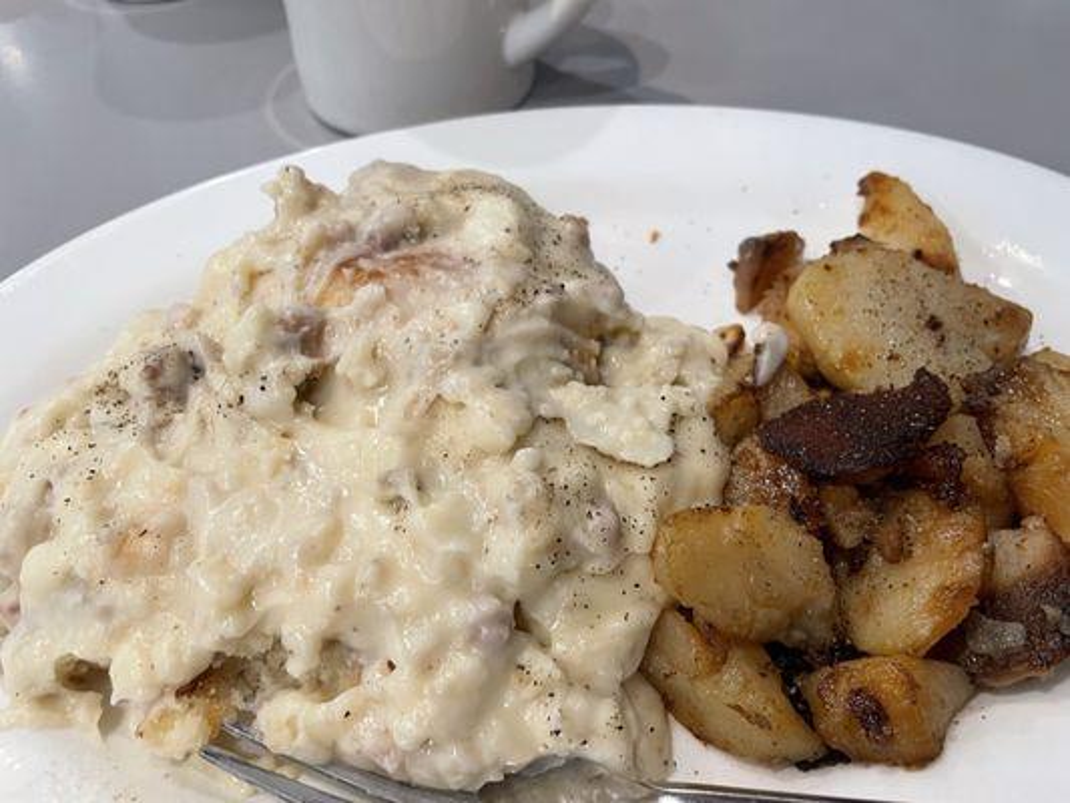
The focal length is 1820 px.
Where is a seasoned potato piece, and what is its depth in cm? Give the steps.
Location: (898, 320)
Endpoints: (787, 304), (1026, 336)
Span in pixels = sqrt((1026 - 787)^2 + (336 - 304)^2) = 241 px
Real span: about 4.8 cm
Depth = focal length * real span / span in pixels = 1820 * 4.8 / 241 = 36.2 cm
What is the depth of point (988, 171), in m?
0.400
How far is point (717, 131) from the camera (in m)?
0.422
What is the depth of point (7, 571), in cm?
34.9
